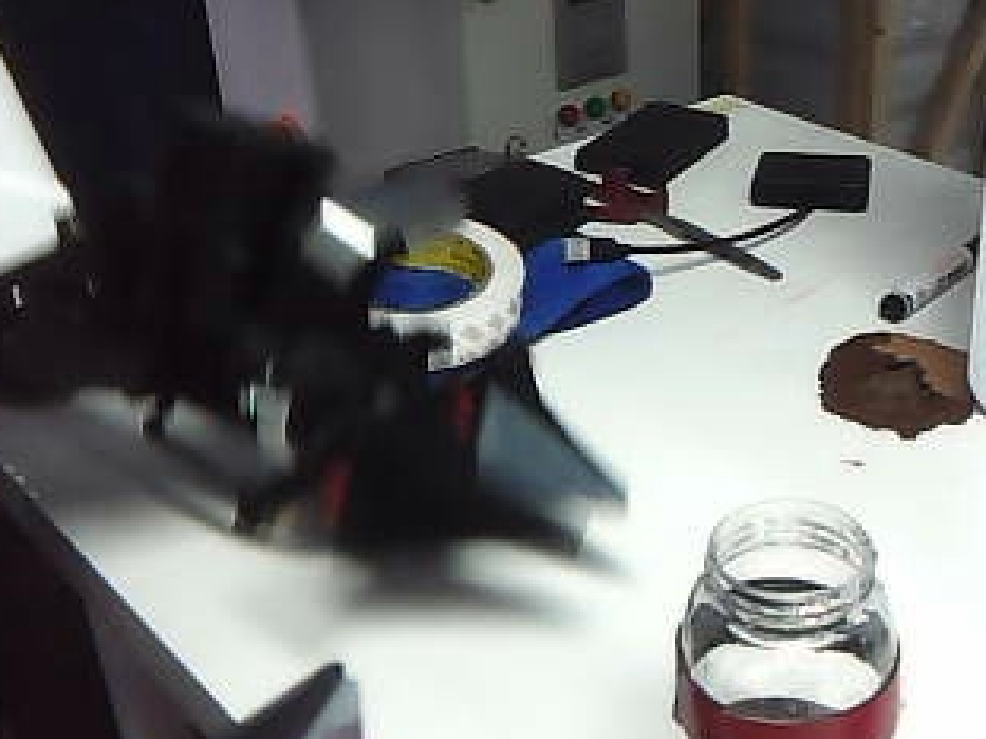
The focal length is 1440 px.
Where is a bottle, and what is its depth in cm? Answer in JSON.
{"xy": [784, 639], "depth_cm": 38.7}
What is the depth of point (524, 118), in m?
2.12
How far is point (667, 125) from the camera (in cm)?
103.5
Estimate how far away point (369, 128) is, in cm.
224.6
